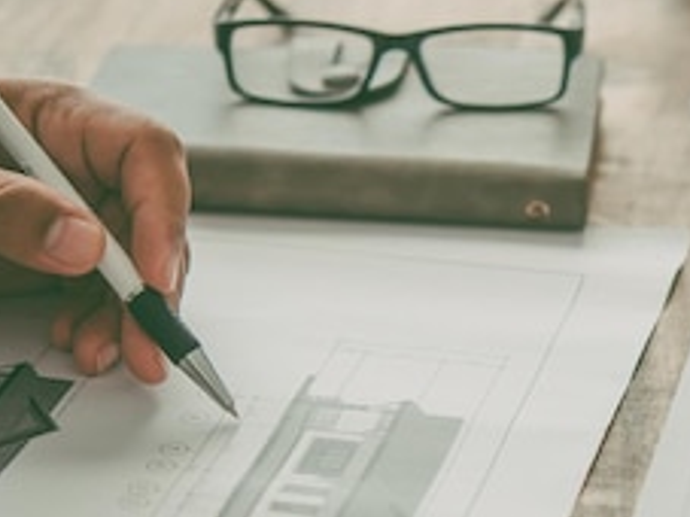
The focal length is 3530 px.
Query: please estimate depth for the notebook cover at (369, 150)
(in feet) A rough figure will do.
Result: 4 feet.
